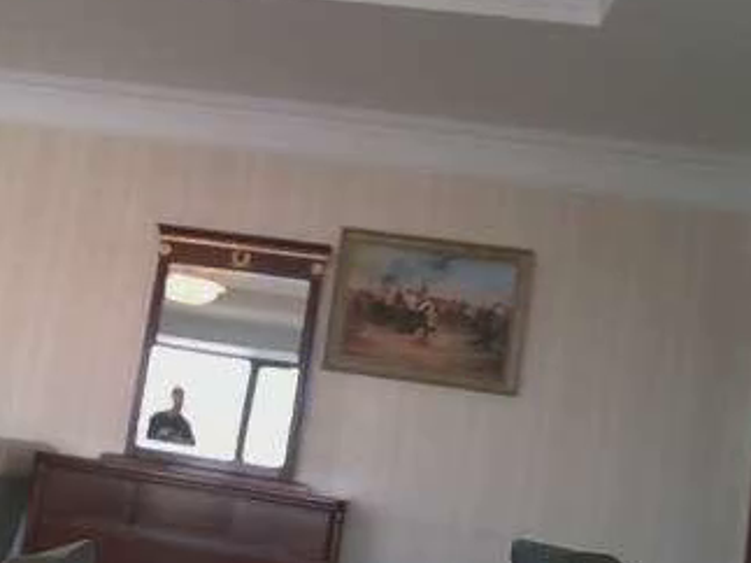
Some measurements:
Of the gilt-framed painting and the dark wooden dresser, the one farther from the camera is the gilt-framed painting.
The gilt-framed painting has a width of 0.77 metres.
